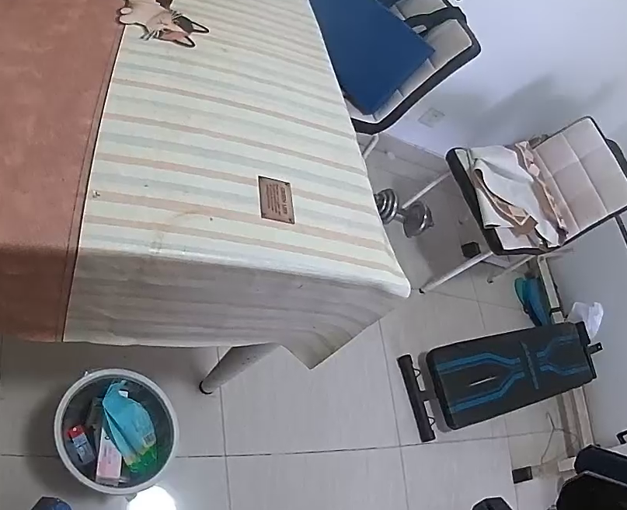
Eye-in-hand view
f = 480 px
### Work out how much farther the bench at (x=509, y=375) lies from the camera than the surface at (x=34, y=498) does.
(a) 62.9 in
(b) 31.1 in
(c) 15.4 in
b

### How far from the camera would you say the trash bin at (x=115, y=432) is?
(a) 94.2 in
(b) 54.7 in
(c) 31.8 in
c

### The surface at (x=110, y=359) vs the surface at (x=391, y=74), which is nearer the lens?
(a) the surface at (x=391, y=74)
(b) the surface at (x=110, y=359)
b

### The surface at (x=184, y=448): more than 20 in from the lens or not?
(a) No
(b) Yes
b

### Estimate depth: the surface at (x=101, y=205).
(a) 32.9 in
(b) 20.5 in
b

### Which of these two is further from the camera: the surface at (x=258, y=26), the surface at (x=257, y=318)?
(a) the surface at (x=257, y=318)
(b) the surface at (x=258, y=26)
b

